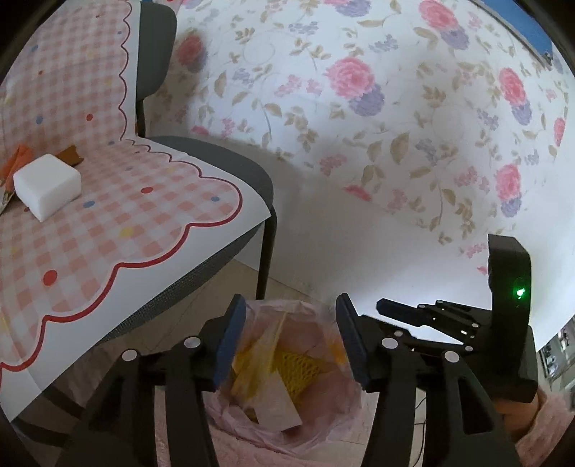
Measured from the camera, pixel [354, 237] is 61 centimetres away.
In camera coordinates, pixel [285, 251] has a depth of 72 centimetres.
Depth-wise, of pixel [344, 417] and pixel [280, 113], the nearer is pixel [344, 417].
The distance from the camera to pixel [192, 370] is 6 centimetres.
